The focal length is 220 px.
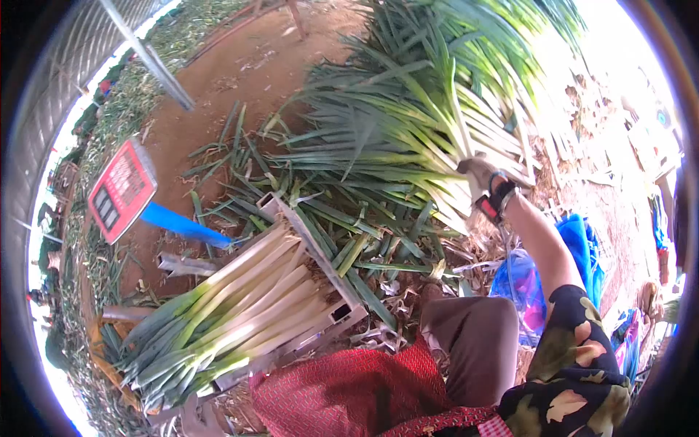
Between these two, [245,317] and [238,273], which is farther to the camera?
[238,273]

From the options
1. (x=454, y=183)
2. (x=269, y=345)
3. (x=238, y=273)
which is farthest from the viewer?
(x=454, y=183)

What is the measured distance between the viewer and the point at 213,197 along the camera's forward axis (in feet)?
3.34

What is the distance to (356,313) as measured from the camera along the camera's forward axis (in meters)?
0.51

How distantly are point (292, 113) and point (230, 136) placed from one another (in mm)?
418

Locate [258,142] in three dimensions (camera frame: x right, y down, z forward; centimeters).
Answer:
(-47.8, -39.9, 107.8)

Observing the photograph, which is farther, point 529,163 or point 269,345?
point 529,163

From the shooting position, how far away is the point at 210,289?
0.49m

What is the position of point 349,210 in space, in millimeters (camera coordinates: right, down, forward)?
(2, -28, 859)

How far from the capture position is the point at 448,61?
0.50 meters

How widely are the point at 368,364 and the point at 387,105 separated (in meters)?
0.81

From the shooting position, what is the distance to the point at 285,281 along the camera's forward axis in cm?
49.1

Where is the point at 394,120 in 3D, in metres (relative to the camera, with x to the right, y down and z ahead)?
(0.150, -0.322, 0.686)

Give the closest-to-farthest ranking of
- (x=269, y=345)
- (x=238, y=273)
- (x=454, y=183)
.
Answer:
1. (x=269, y=345)
2. (x=238, y=273)
3. (x=454, y=183)

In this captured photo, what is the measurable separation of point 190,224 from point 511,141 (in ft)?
3.60

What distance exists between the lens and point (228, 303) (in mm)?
482

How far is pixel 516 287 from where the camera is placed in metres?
0.48

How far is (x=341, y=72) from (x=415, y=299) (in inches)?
37.94

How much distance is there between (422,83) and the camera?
22.26 inches

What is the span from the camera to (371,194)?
2.828ft

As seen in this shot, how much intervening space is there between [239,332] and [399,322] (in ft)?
1.77

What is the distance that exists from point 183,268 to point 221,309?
0.15 metres

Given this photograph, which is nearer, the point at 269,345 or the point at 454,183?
the point at 269,345
